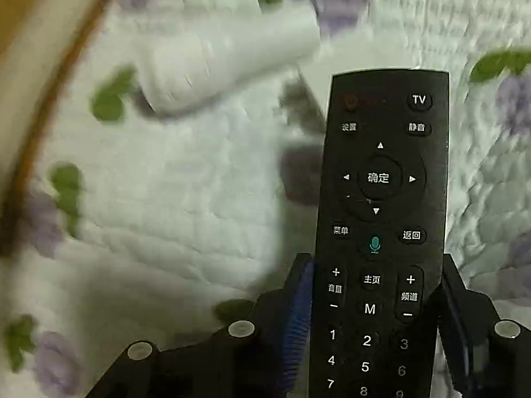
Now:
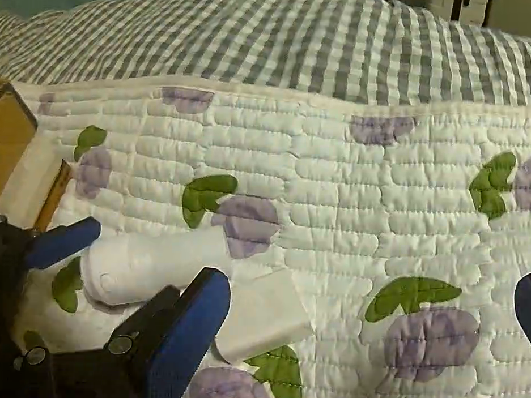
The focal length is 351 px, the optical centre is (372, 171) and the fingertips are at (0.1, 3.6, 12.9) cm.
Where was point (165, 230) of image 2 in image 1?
[238, 19]
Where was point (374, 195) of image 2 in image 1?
out of view
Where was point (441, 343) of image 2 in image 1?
out of view
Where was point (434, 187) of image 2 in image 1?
out of view
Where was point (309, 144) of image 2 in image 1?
out of view
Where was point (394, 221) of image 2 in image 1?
[481, 7]
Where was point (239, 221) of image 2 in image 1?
out of view
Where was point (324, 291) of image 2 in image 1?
[420, 62]
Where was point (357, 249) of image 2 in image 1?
[448, 29]
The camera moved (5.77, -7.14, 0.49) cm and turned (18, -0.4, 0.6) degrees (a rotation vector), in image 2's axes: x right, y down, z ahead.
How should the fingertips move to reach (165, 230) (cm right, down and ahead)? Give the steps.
Match in image 1: (238, 19)
Lens distortion: too large to triangulate
Estimated depth ≈ 20.8 cm
Right of the camera ≈ -14.2 cm
Down from the camera ≈ 4.0 cm
Offset = (right, down, depth) - fingertips = (-14.2, 4.0, 20.8) - (0.1, 3.6, 12.9) = (-14.3, 0.4, 7.9) cm
Is that point where the fingertips would close? no
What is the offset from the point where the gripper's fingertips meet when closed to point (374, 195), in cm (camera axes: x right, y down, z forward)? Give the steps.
Match in image 1: out of view, so can't triangulate
Estimated depth ≈ 21.8 cm
Right of the camera = (x - centre x) · depth / focal length = (374 - 372) · 21.8 / 351 = 0.1 cm
Down from the camera = (y - centre y) · depth / focal length = (195 - 171) · 21.8 / 351 = 1.5 cm
Offset = (right, down, depth) - fingertips = (0.1, 1.5, 21.8) - (0.1, 3.6, 12.9) = (0.0, -2.1, 8.9) cm
Is that point where the fingertips would close? no
